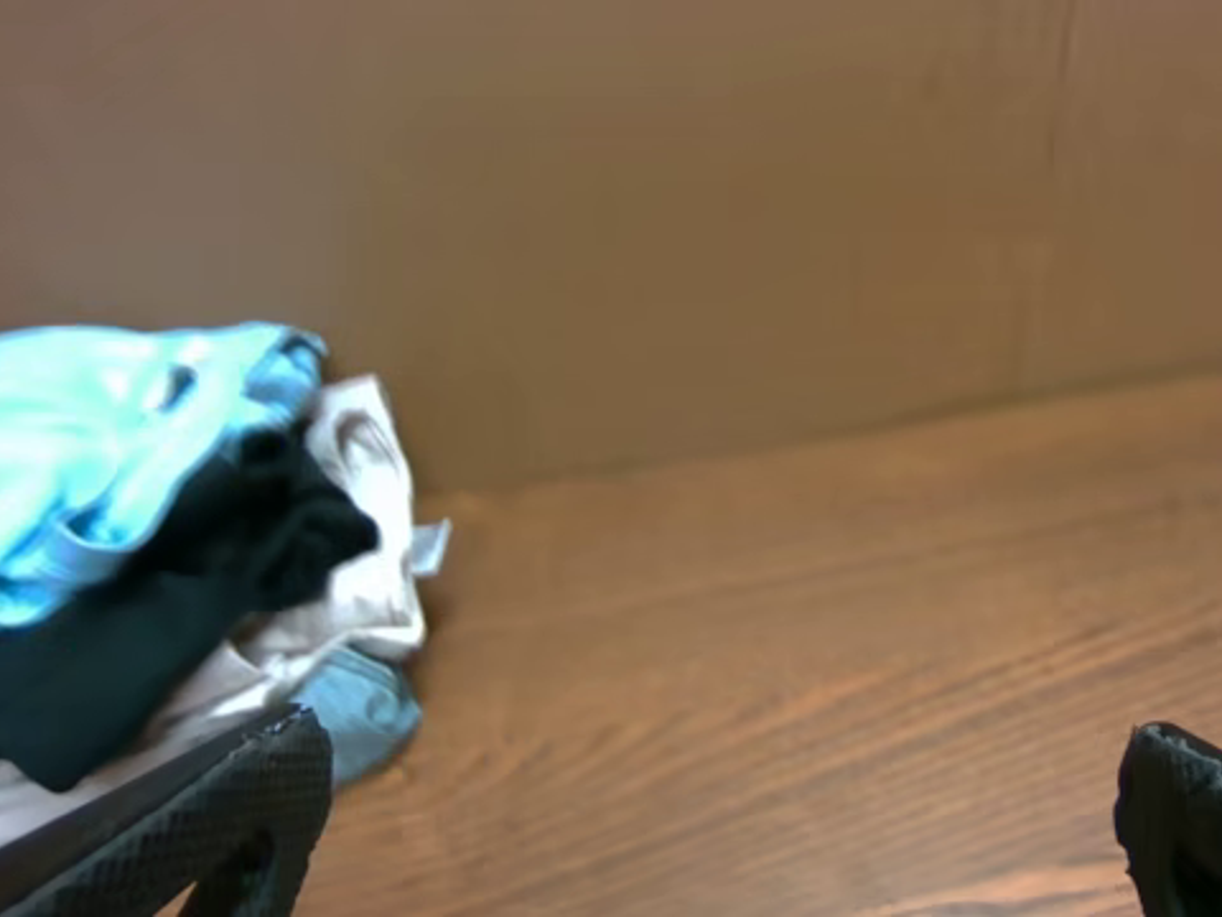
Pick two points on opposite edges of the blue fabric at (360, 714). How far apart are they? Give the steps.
Real span ≈ 5.6 cm
Edge pixels: (331, 655), (383, 759)
Span in pixels = √((383 − 331)² + (759 − 655)²) = 116 px
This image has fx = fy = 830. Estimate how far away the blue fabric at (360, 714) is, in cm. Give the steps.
Depth = focal length × real span / span in pixels = 830 × 5.6 / 116 = 40.1 cm
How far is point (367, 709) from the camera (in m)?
0.37
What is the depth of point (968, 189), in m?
0.57
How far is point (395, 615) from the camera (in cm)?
39.9
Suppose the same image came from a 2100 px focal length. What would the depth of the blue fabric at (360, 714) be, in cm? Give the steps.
Depth = focal length × real span / span in pixels = 2100 × 5.6 / 116 = 101.4 cm
